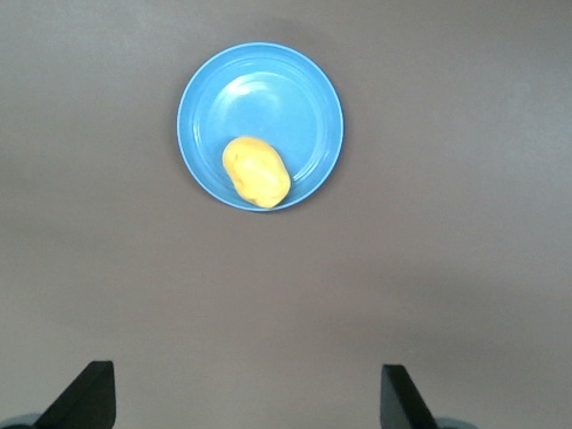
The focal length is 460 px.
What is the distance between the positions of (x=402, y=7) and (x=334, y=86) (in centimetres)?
12.1

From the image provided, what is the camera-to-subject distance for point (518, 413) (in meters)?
0.62

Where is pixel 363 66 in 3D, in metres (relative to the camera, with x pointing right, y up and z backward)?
(0.094, 0.180, -0.548)

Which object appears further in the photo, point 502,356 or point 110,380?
point 502,356

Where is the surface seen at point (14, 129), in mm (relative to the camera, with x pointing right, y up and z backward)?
(-346, 108, -570)

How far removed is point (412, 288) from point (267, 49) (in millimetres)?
352

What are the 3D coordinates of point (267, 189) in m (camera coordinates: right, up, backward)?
(-0.021, 0.029, -0.527)

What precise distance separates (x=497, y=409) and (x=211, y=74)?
0.58 m

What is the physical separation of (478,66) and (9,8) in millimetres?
576

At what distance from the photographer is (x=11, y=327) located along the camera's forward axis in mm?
618

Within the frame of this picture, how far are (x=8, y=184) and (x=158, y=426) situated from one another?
1.274 ft

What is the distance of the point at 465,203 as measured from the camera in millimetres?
575

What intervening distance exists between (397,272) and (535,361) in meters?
0.23

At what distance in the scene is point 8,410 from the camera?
64.1cm

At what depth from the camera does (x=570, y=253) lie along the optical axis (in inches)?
22.99

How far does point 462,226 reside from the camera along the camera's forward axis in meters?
0.58

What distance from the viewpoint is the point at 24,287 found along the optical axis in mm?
607

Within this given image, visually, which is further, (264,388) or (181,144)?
(264,388)

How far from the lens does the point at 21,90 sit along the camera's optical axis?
1.842 ft

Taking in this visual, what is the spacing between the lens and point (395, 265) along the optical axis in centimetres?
59.1

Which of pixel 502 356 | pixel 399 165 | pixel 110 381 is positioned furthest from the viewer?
pixel 502 356

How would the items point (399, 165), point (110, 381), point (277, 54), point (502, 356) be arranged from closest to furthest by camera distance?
point (110, 381) < point (277, 54) < point (399, 165) < point (502, 356)

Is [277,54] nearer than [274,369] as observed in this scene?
Yes
